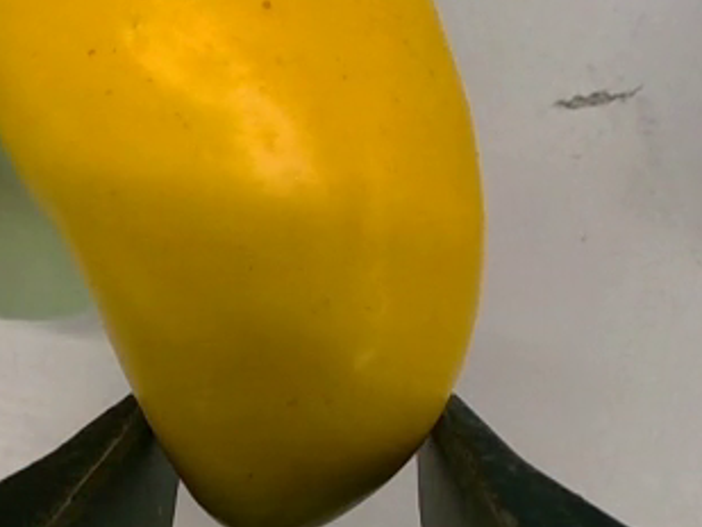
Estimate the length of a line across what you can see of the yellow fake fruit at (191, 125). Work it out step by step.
Physical size ~ 5.7 cm
Endpoints: (41, 205), (430, 0)
Size in pixels = sqrt((430 - 41)**2 + (205 - 0)**2) = 440 px
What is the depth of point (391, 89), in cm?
10.7
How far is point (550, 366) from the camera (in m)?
0.287
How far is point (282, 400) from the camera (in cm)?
11.3
